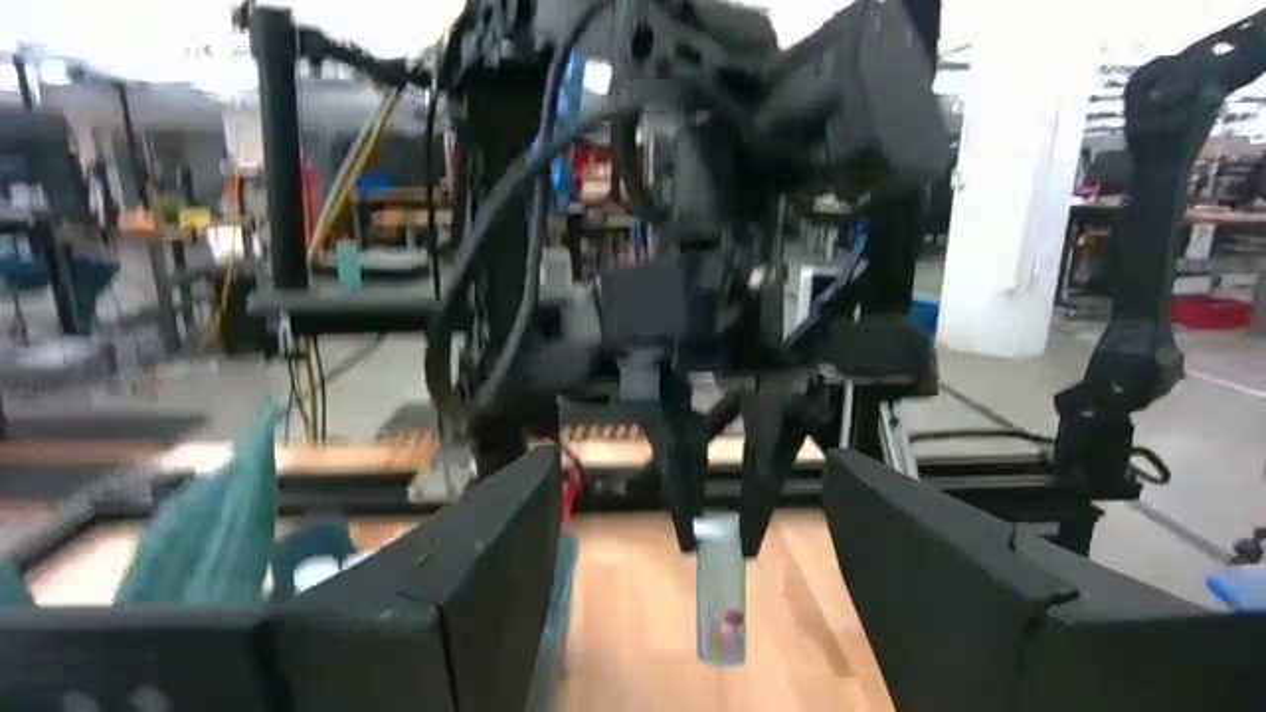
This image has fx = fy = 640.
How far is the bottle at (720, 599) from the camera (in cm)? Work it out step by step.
Real span ≈ 6.5 cm
Edge pixels: (718, 513), (722, 665)
Span in pixels = √((722 − 718)² + (665 − 513)²) = 152 px
Depth = focal length × real span / span in pixels = 640 × 6.5 / 152 = 27.4 cm
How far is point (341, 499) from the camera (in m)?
0.603
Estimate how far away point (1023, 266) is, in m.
3.604
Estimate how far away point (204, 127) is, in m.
4.051
